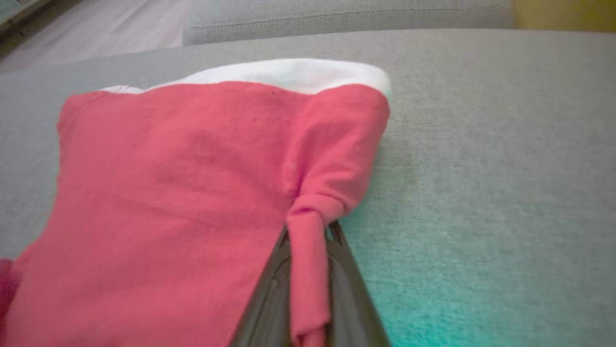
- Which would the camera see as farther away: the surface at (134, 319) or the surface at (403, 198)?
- Probably the surface at (403, 198).
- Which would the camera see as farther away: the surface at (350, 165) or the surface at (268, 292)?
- Probably the surface at (350, 165).
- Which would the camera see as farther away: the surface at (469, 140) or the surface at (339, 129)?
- Probably the surface at (469, 140).
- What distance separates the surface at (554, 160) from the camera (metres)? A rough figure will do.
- The surface at (554, 160) sits about 0.12 m away.
